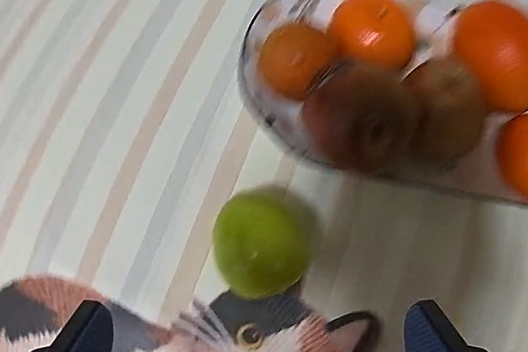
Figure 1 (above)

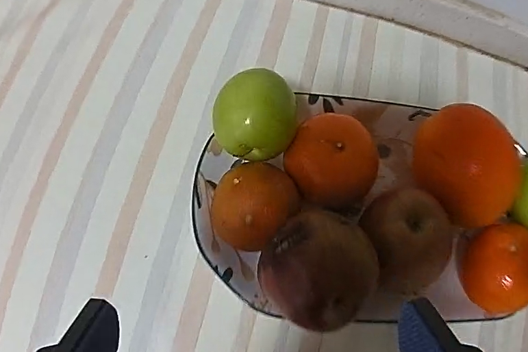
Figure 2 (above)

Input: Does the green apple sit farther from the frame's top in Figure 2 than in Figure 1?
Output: no
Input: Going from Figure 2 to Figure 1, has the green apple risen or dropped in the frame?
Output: dropped
